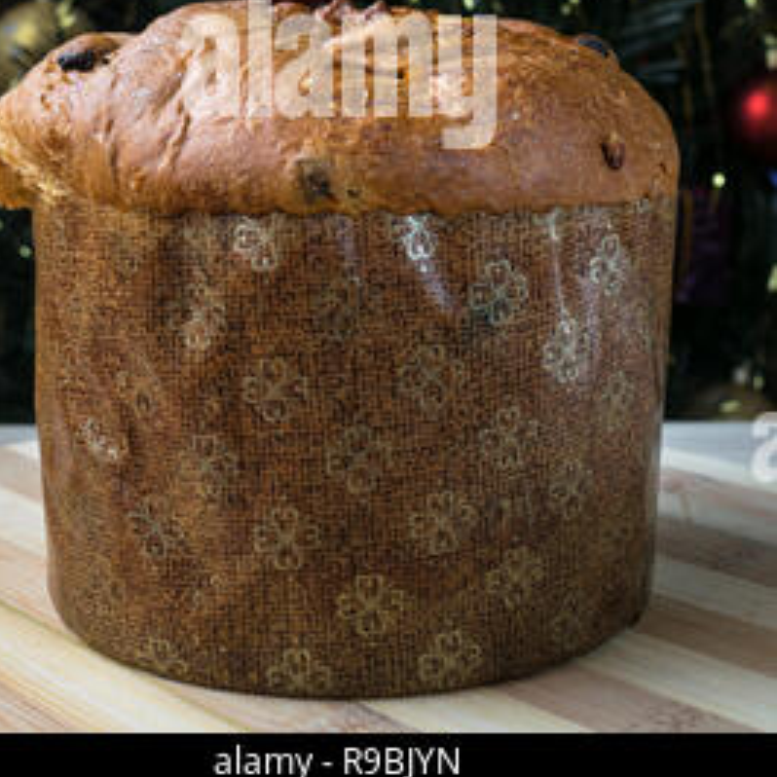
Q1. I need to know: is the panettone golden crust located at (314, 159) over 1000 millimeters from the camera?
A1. No

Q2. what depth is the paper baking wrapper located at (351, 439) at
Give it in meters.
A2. 0.646 meters

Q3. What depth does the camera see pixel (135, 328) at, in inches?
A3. 26.0 inches

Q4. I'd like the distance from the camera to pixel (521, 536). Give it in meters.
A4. 0.662 meters

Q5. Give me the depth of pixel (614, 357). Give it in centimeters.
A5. 67.4 centimeters

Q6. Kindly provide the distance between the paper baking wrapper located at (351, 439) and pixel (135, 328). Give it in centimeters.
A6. 7.1 centimeters

